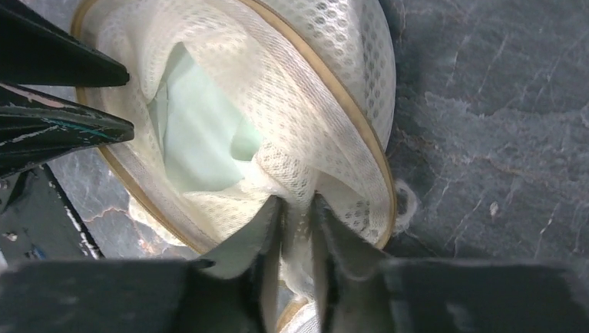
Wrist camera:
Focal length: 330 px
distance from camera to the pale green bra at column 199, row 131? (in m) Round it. 0.17 m or so.
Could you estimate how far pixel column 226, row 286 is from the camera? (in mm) Close to 45 mm.
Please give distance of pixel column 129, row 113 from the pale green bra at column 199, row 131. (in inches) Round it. Just about 2 in.
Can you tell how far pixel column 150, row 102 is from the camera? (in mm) 183 mm or so.
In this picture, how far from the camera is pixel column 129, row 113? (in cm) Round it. About 19 cm.
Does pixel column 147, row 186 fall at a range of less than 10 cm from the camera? no
